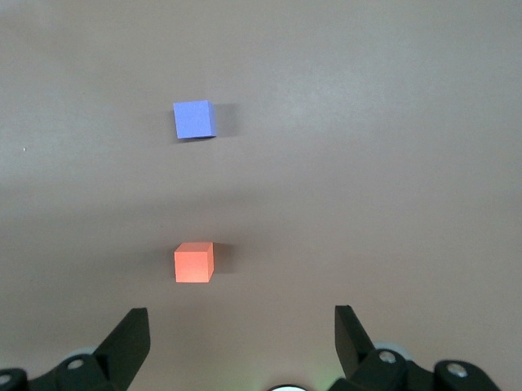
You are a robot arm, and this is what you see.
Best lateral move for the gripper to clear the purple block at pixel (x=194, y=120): right.
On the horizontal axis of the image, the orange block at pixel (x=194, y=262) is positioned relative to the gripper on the left.
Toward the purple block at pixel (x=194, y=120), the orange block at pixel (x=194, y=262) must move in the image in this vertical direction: up.
